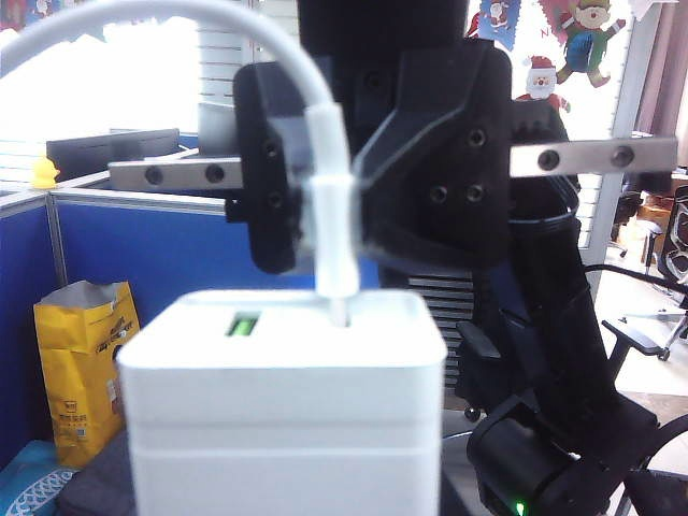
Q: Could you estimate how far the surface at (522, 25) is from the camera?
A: around 165.6 cm
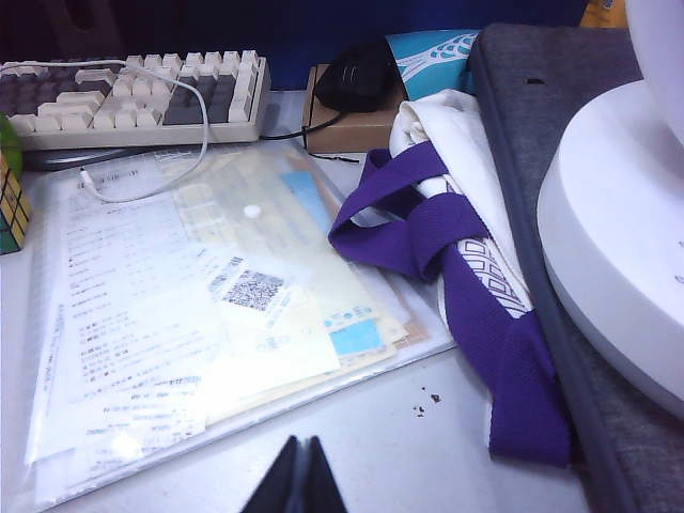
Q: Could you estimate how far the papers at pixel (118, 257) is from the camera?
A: around 32.5 cm
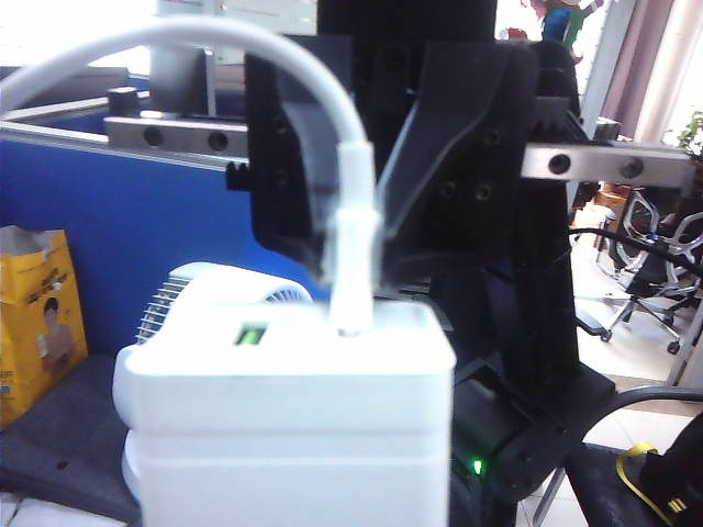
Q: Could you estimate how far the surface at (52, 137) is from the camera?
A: around 78.4 cm
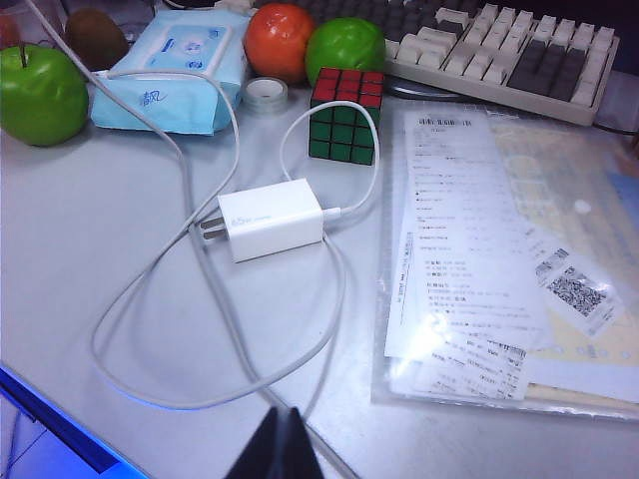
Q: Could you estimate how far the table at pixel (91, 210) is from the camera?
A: around 35.6 cm
